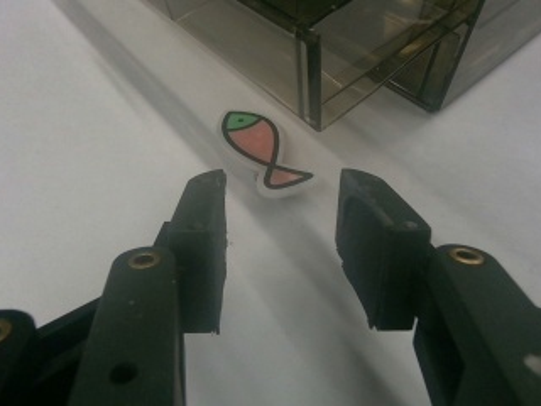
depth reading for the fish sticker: 0.137 m
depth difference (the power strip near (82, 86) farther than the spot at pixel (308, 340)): Not in this picture
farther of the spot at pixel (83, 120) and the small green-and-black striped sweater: Not in this picture
